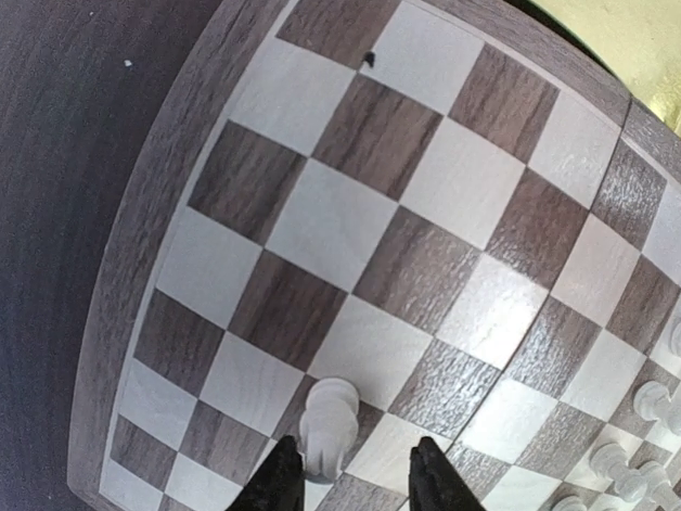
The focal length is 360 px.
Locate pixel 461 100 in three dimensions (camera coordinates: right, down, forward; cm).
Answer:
(3.7, -4.8, 10.1)

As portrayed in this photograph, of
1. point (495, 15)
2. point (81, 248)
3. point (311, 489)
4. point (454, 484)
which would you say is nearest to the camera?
point (454, 484)

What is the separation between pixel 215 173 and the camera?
10.9 cm

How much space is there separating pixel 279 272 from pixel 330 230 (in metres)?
0.02

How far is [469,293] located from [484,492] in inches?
3.25

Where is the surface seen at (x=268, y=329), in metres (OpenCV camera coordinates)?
(-0.023, 0.023, 0.113)

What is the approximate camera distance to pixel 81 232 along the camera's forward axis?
0.491ft

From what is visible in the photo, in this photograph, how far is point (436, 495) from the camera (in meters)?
0.06

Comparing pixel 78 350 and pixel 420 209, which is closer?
pixel 420 209

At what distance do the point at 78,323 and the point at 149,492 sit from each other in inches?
3.60

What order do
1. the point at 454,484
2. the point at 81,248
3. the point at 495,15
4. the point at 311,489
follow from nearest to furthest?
the point at 454,484 → the point at 495,15 → the point at 311,489 → the point at 81,248

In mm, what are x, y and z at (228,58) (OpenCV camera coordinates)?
(-37, -64, 104)

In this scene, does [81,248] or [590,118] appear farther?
[81,248]

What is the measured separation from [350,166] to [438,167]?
26 mm

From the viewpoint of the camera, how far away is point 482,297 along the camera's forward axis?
10.7 centimetres

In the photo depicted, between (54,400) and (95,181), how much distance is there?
0.14 m

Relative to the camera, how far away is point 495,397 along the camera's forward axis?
0.11m

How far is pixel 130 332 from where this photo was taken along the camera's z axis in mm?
118

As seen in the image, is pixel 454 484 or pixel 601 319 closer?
pixel 454 484

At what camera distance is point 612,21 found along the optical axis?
0.367ft

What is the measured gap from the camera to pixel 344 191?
107 millimetres

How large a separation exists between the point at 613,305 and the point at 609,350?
1.7 centimetres

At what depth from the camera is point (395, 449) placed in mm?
115
